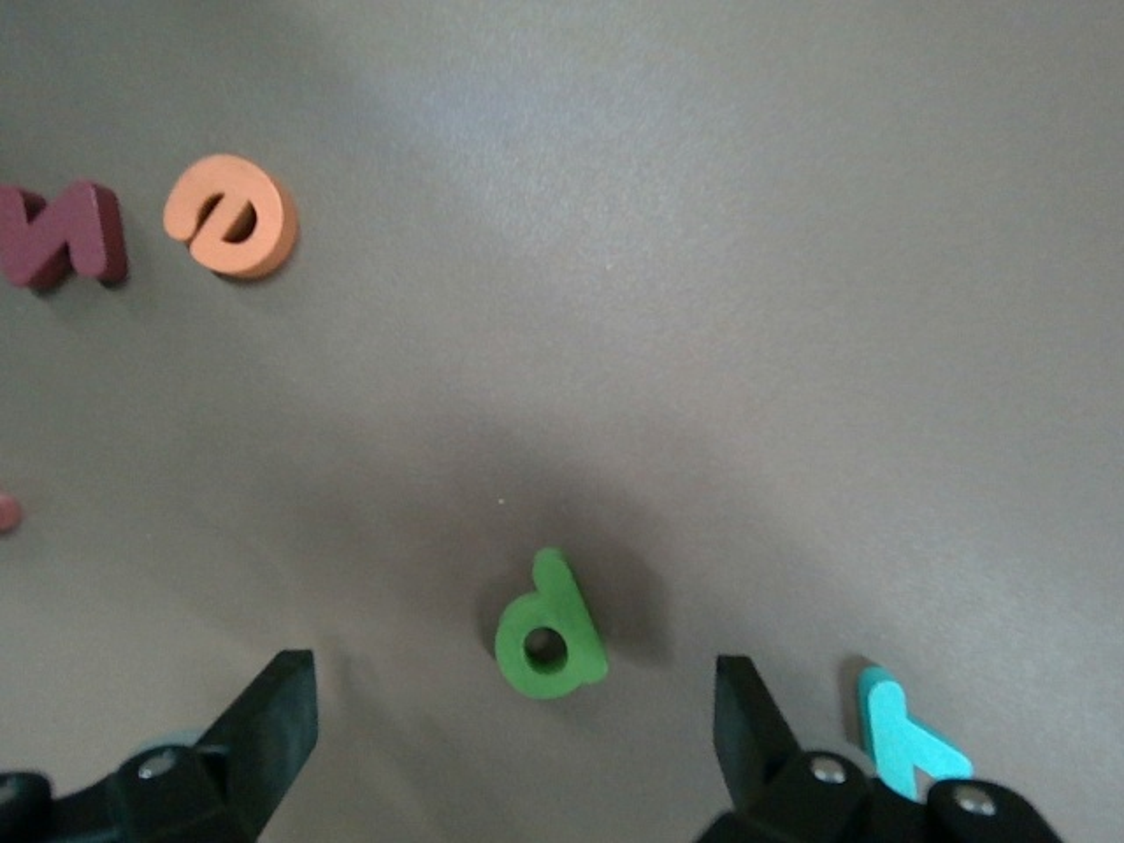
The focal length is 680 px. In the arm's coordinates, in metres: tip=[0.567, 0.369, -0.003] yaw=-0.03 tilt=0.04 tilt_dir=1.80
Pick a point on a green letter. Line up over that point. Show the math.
Green letter: pixel (547, 633)
Spot straight below the gripper: (521, 671)
Offset right in the image ≈ 0.007 m
Offset up in the image ≈ 0.008 m
Image right, in the arm's axes = (cos(yaw), sin(yaw)) = (cos(-0.03), sin(-0.03)) = (1.000, -0.030)
Image up, in the arm's axes = (-sin(yaw), cos(yaw)) = (0.030, 1.000)
Move = offset right · image right + offset up · image up = 0.007 · (1.000, -0.030) + 0.008 · (0.030, 1.000) = (0.007, 0.008) m
Target = tip + move = (0.567, 0.369) + (0.007, 0.008) = (0.574, 0.377) m
Length of the move = √(0.007² + 0.008²) = 0.011 m
Lined up before the move (within 0.02 m)? 0.011 < 0.02, so yes
